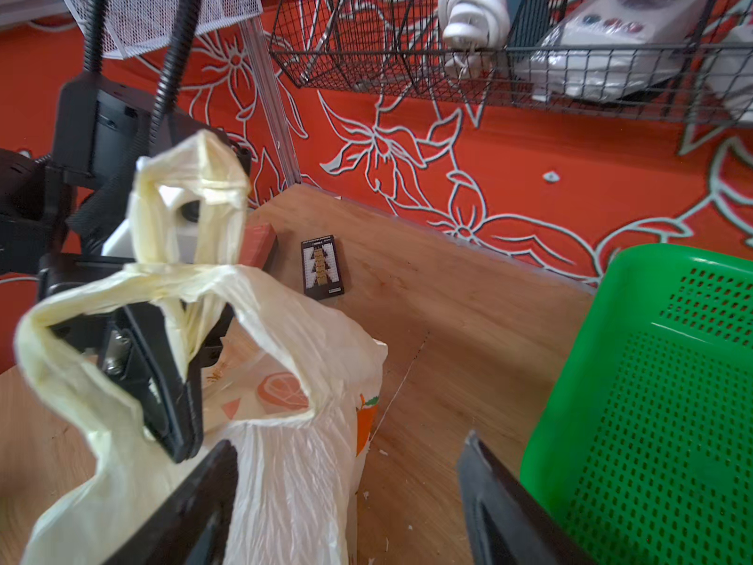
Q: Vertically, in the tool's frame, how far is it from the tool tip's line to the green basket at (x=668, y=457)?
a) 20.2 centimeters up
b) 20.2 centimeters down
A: b
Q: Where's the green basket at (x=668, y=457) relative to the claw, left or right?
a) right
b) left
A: a
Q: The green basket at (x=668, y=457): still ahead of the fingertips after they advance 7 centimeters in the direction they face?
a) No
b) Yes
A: b
